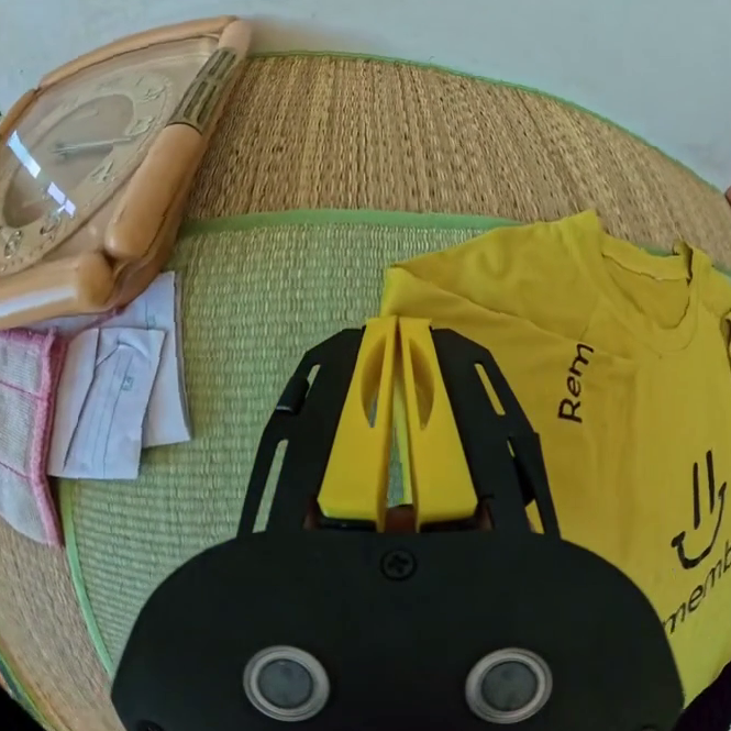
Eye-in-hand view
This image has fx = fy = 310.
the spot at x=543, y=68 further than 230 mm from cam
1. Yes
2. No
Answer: 1
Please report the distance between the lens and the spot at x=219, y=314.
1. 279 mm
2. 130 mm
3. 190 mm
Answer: 1
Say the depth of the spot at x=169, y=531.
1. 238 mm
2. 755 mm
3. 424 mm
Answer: 1
